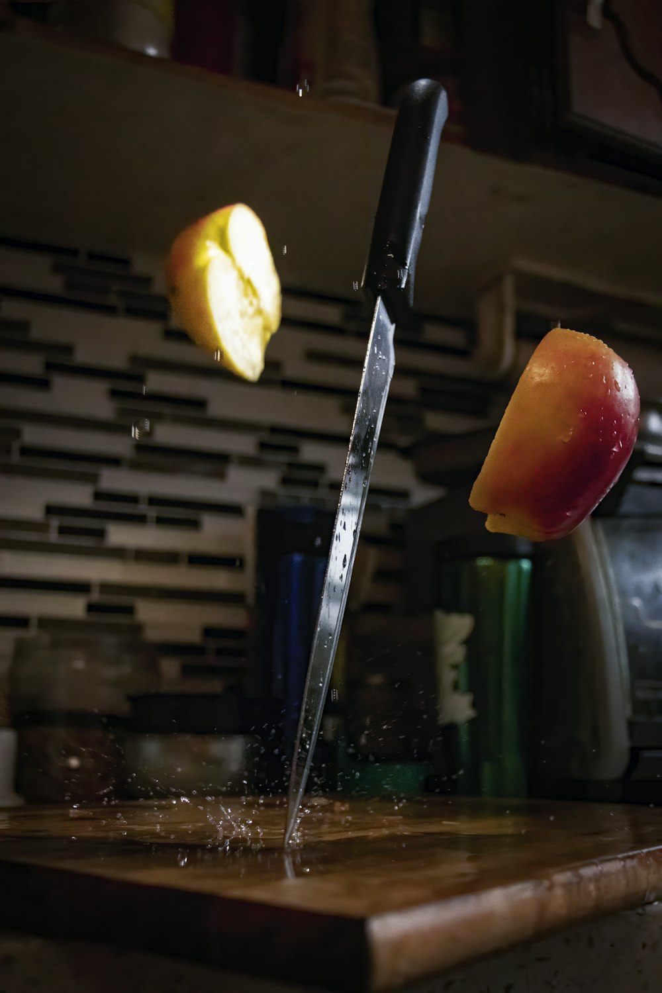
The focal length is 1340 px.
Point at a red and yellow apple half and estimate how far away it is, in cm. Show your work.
Position in the image: (559, 439)
Edge pixels: (515, 534), (602, 343)
Apparent span = √((602 − 515)² + (534 − 343)²) = 210 px
Physical span ≈ 7.1 cm
Depth = focal length × physical span ÷ apparent span = 1340 × 7.1 ÷ 210 = 45.3 cm
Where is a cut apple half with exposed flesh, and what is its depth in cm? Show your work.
Position in the image: (228, 287)
Edge pixels: (216, 212), (243, 378)
Apparent span = √((243 − 216)² + (378 − 212)²) = 168 px
Physical span ≈ 7.3 cm
Depth = focal length × physical span ÷ apparent span = 1340 × 7.3 ÷ 168 = 58.2 cm
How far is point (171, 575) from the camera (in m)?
0.624
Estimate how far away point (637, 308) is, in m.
0.787
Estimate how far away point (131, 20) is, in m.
0.549
